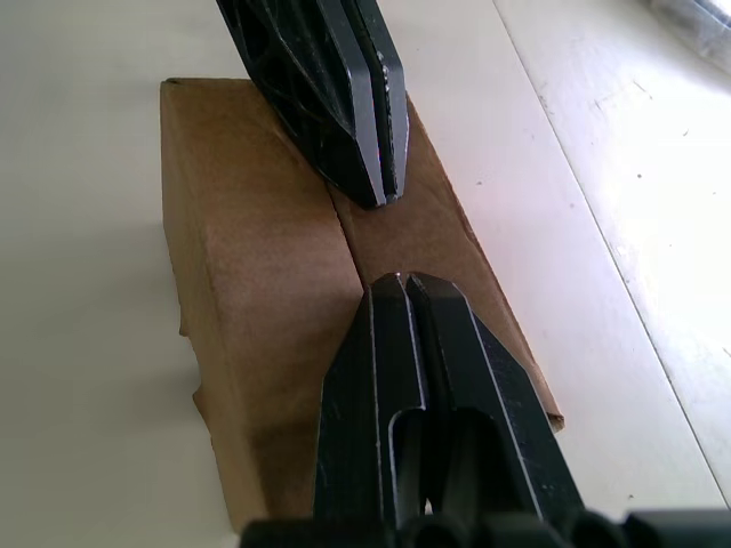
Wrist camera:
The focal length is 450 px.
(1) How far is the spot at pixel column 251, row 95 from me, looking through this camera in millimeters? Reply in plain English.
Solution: The range from the camera to the spot at pixel column 251, row 95 is 111 mm.
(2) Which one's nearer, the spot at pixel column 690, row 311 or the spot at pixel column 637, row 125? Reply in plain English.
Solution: Of the two, the spot at pixel column 690, row 311 and the spot at pixel column 637, row 125, the one nearest the camera is the spot at pixel column 690, row 311.
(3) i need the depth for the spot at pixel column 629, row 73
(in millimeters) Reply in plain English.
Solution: The camera is separated from the spot at pixel column 629, row 73 by 305 mm.
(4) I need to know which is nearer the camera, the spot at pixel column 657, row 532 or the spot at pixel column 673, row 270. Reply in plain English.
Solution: The spot at pixel column 657, row 532 and the spot at pixel column 673, row 270 differ in depth, and the closer of them is the spot at pixel column 657, row 532.
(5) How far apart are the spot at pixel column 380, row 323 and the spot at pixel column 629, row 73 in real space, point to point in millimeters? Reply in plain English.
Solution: distance from the spot at pixel column 380, row 323 to the spot at pixel column 629, row 73 is roughly 327 mm
